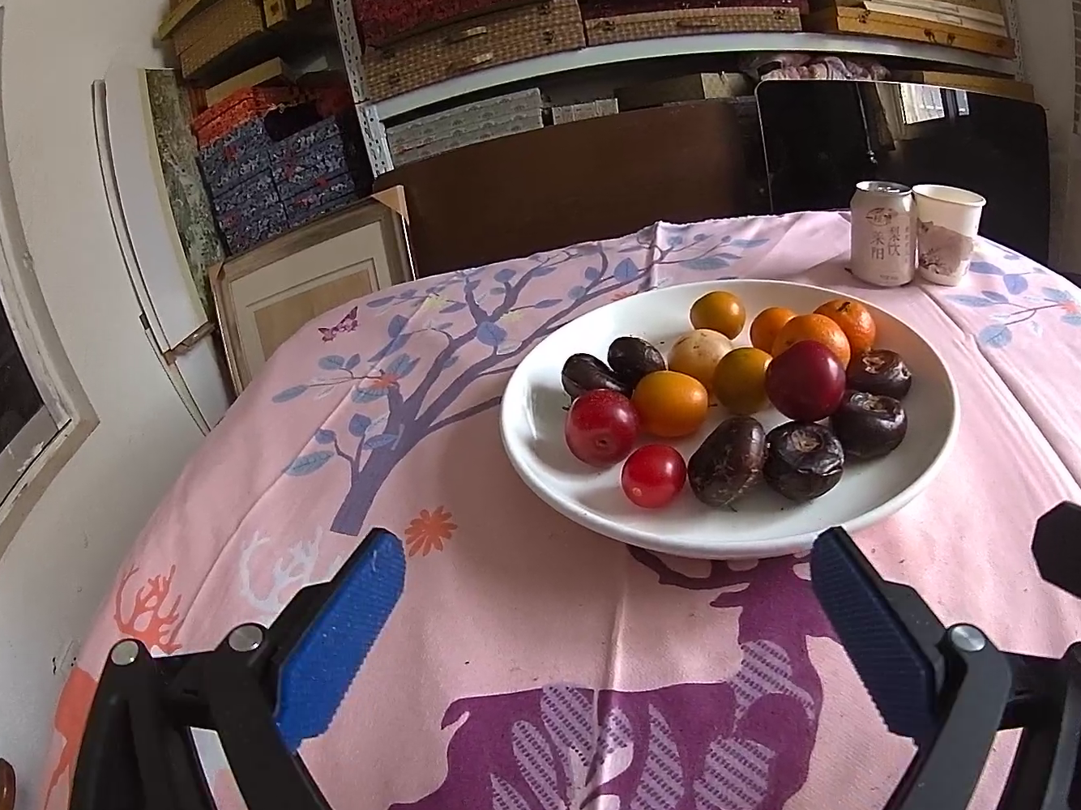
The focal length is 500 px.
**In image pixels, stepping by dx = x of the paper cup minus x of the red cherry tomato at (652, 476) moves you which way, left or right? Format: JSON**
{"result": "right"}

**If depth keying removed only the more distant of the dark red plum and the paper cup, would the paper cup stay in the picture? Format: JSON**
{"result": "no"}

**If the frame were rotated by two half-turns, where would the red cherry tomato at (652, 476) sit relative to the paper cup, right or left? Format: JSON**
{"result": "left"}

**If a printer prints this photo starting from its top edge, which of the red cherry tomato at (652, 476) or the paper cup gets printed first? Format: JSON**
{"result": "the paper cup"}

**With focus locked on the red cherry tomato at (652, 476), does the paper cup sit behind the focus or in front of the focus? Format: JSON**
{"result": "behind the focus"}

